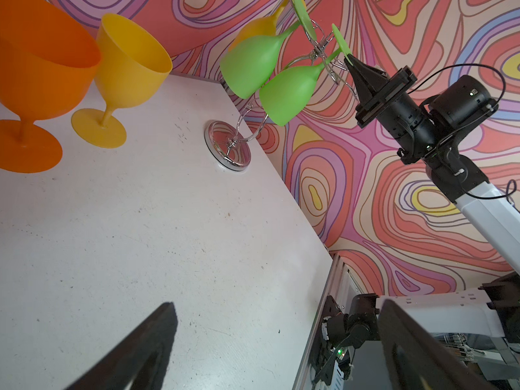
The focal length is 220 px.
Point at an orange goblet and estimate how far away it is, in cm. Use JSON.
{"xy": [19, 61], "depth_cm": 18.1}
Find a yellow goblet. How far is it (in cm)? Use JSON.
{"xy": [136, 64], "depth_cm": 26.7}
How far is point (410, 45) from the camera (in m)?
0.58
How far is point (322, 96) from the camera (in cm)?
70.4
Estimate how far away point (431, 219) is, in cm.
66.1
